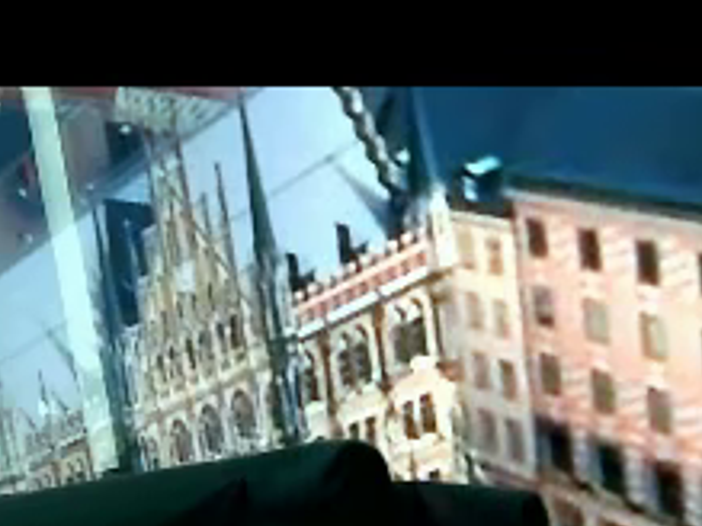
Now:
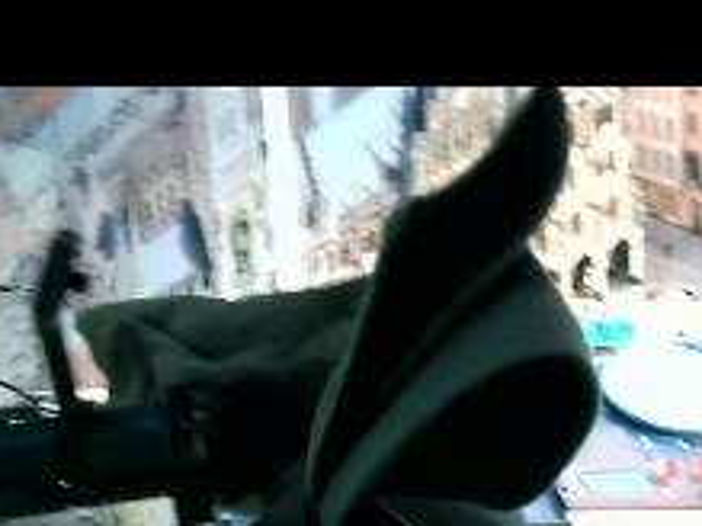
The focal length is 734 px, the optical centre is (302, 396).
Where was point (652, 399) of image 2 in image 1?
out of view
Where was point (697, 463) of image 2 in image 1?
out of view
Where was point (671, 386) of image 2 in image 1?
out of view
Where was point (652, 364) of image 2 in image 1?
out of view
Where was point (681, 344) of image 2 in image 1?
out of view
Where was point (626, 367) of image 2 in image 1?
out of view
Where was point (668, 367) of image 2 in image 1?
out of view
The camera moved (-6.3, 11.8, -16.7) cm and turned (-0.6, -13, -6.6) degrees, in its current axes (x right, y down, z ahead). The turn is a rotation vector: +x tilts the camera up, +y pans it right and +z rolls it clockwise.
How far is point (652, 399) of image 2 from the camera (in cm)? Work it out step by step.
Same point in image 1: out of view, so can't triangulate
Depth ≈ 32.8 cm
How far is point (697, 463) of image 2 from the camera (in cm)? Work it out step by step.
Same point in image 1: out of view, so can't triangulate
Depth ≈ 31.3 cm
